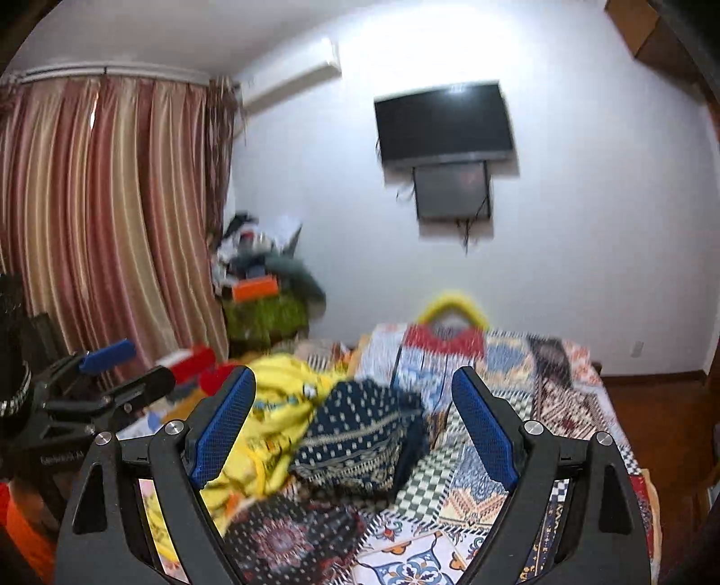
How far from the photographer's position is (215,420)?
0.07 m

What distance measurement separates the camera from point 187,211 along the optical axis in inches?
57.47

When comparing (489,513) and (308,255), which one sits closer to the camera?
(489,513)

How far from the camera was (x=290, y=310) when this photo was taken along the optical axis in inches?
65.79

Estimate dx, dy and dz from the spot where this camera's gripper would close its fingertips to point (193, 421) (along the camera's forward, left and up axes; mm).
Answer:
(-56, 53, -4)

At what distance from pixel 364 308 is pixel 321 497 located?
4.407 feet

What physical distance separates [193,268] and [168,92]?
1216 millimetres

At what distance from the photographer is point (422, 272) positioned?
4.739 ft

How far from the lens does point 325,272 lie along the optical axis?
1.73 m

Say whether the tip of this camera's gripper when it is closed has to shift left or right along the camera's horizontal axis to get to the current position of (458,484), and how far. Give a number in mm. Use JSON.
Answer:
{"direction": "right", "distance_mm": 153}

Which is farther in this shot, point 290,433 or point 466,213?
point 466,213

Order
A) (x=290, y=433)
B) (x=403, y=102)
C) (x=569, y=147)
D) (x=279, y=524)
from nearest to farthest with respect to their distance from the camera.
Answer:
(x=279, y=524) → (x=290, y=433) → (x=569, y=147) → (x=403, y=102)

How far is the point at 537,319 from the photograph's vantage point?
1.20 m

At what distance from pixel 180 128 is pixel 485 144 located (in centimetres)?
179.6

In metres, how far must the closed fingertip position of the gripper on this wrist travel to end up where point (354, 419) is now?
0.37

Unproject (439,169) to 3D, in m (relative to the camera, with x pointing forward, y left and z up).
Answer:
(1.192, -0.418, 0.611)

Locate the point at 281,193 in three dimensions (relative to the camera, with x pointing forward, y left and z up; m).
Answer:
(1.737, 0.482, 0.694)

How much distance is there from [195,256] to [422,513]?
5.644 ft

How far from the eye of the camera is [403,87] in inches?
46.40

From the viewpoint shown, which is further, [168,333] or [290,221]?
[290,221]

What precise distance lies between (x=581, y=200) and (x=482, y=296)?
74.3 centimetres

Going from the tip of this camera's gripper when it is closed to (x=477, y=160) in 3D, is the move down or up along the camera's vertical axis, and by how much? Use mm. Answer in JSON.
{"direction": "up", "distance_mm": 674}

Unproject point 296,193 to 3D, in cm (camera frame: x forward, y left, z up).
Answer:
(168.0, 36.2, 66.1)

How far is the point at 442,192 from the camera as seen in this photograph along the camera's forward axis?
48.04 inches

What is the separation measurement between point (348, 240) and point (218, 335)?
102.2cm

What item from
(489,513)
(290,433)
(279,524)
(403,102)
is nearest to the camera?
(489,513)

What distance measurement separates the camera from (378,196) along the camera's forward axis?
1.44 metres
